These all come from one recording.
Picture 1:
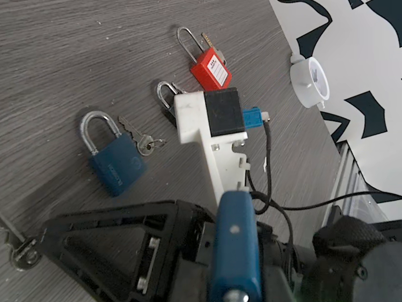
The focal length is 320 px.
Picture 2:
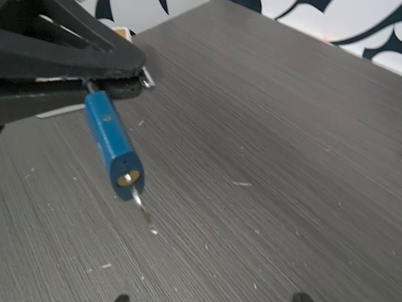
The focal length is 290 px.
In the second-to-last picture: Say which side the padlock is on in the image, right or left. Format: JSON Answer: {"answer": "left"}
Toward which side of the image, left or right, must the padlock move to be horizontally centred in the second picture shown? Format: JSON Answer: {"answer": "right"}
